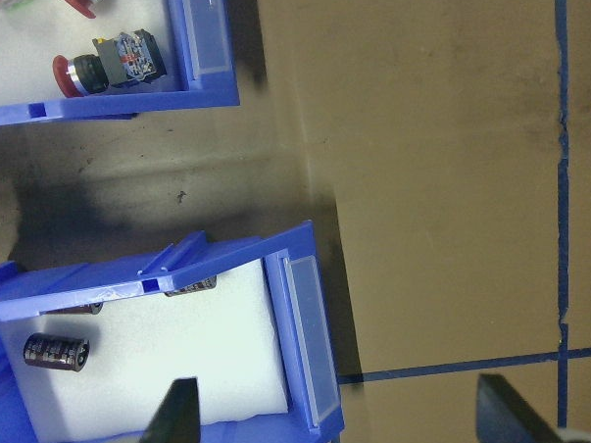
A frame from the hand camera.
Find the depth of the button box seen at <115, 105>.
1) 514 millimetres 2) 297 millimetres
2)
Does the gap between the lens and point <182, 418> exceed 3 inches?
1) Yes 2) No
1)
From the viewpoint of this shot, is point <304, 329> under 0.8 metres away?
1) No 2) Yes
2)
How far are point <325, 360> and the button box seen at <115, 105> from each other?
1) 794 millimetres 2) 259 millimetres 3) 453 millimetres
2)
